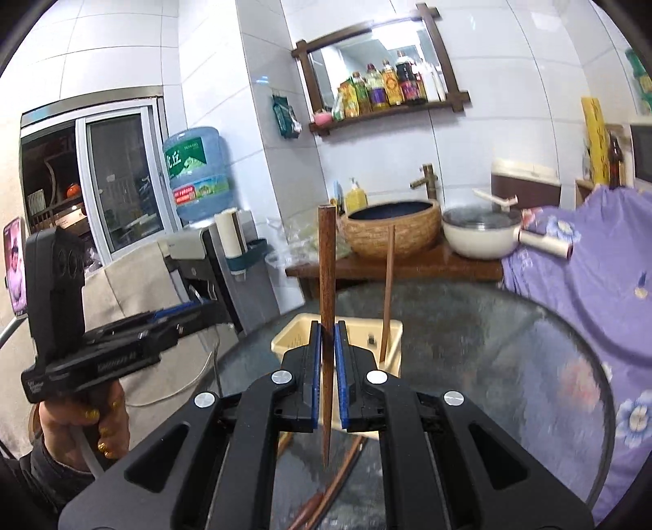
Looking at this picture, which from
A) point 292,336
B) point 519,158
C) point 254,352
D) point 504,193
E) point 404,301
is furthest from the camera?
point 519,158

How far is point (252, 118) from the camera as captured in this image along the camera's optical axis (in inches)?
33.59

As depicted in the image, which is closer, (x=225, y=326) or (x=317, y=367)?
(x=317, y=367)

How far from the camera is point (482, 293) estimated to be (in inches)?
20.62

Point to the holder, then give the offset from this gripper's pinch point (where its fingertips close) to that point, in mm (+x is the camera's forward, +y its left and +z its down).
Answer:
(298, 332), offset (194, 38, 56)

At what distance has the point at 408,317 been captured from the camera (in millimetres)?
525

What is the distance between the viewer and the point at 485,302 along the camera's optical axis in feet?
1.605

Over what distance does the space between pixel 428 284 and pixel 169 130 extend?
1.340 m

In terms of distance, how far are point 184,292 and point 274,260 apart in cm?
50.0

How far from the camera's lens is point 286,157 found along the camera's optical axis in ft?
3.306

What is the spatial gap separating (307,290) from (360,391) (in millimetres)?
1040

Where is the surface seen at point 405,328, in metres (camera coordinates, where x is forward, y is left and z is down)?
(0.495, -0.168, 0.137)

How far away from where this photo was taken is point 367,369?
0.087 meters

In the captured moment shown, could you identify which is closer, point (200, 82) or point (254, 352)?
point (254, 352)

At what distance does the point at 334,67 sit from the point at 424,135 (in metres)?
0.575

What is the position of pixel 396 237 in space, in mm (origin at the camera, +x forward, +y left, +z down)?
(770, -225, -79)

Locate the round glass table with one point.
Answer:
(530, 367)

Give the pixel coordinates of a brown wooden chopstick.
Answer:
[327,261]

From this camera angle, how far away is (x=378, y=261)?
84.8 cm

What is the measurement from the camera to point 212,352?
1.187m
